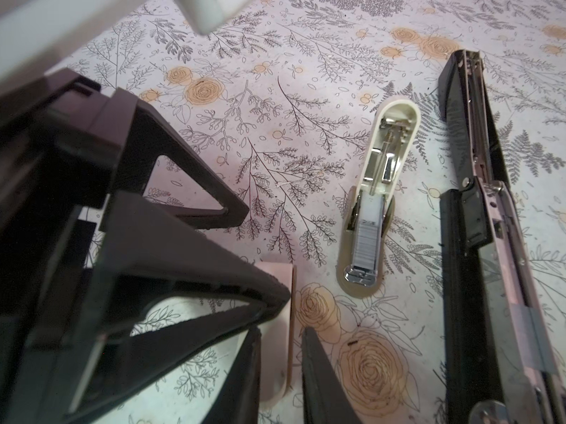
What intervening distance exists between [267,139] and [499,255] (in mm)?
175

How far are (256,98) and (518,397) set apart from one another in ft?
0.843

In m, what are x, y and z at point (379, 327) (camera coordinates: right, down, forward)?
(0.058, 0.064, 0.144)

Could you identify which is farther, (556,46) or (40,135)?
(556,46)

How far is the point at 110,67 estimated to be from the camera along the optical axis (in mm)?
265

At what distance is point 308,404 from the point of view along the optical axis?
8.1 cm

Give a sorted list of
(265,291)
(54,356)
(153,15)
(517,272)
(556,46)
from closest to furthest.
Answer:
(54,356) → (265,291) → (517,272) → (556,46) → (153,15)

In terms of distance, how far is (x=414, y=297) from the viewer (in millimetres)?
151

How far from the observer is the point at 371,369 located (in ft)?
0.442

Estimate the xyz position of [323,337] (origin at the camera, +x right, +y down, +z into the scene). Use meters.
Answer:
(0.024, 0.069, 0.142)

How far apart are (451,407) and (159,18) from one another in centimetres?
45.8

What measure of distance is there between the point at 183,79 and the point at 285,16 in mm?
161

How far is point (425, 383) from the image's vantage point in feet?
0.431

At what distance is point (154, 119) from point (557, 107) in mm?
336

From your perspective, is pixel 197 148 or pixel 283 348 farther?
pixel 197 148

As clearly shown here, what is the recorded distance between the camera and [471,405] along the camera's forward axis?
12.0 centimetres

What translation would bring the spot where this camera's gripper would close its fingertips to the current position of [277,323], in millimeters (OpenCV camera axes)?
(-1, 1, 17)

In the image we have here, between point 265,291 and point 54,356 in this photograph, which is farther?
point 265,291

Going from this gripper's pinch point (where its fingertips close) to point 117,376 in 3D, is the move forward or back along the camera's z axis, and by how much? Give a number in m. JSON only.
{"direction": "back", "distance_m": 0.024}

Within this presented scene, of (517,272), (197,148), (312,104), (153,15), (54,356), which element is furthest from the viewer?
(153,15)

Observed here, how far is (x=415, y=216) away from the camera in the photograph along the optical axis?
0.175 meters

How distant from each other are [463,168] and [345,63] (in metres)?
0.163

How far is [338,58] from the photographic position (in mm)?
261

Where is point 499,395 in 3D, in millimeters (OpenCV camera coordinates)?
(106, 84, 119)

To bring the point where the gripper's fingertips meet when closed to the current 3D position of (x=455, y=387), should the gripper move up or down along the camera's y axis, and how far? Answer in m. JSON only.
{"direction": "down", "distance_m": 0.037}

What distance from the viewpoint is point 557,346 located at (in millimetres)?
138

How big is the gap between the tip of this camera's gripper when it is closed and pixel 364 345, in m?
0.070
